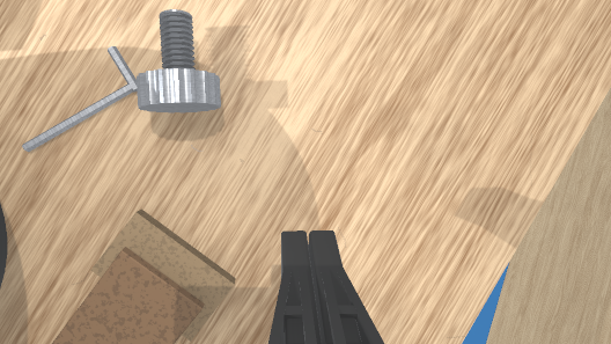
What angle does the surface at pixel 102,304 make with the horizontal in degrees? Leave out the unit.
9

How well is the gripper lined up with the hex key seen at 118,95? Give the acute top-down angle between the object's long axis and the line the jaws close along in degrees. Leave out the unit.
30

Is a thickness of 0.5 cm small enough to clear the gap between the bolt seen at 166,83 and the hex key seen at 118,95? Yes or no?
Yes

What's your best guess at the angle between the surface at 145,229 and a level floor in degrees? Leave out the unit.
0

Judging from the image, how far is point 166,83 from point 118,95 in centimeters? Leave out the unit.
4.6

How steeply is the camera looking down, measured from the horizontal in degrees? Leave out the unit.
80

